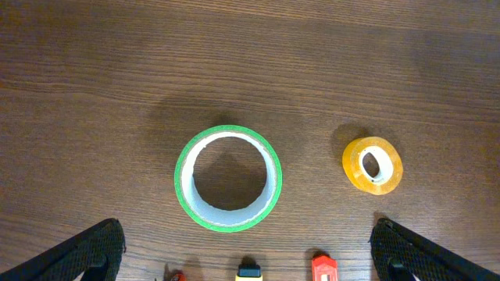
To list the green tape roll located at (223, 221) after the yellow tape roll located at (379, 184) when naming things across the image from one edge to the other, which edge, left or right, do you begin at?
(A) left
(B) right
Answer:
(B) right
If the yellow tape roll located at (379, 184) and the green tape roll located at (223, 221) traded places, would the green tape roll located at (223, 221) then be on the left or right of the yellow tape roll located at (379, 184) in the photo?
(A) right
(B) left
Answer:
(A) right
